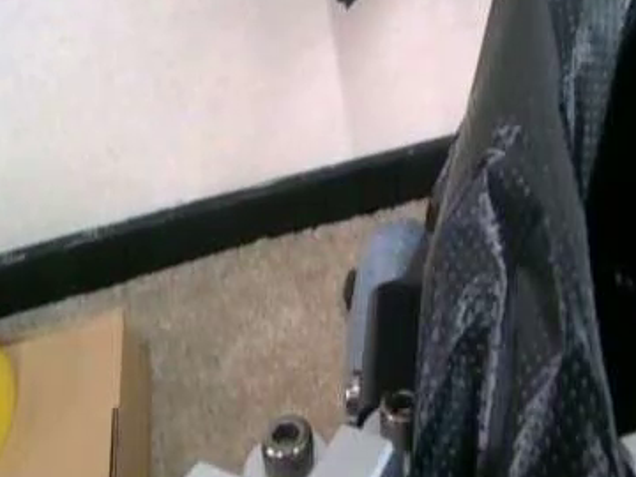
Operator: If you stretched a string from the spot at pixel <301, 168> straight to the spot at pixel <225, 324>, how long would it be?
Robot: 12.7 cm.
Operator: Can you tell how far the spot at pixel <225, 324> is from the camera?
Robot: 53.3 cm.
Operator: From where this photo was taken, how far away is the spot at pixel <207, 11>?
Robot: 44.9 cm.
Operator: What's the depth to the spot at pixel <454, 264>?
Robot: 8.8 cm.
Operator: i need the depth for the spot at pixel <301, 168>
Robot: 54.6 cm.
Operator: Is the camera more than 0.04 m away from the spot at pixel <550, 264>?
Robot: Yep.
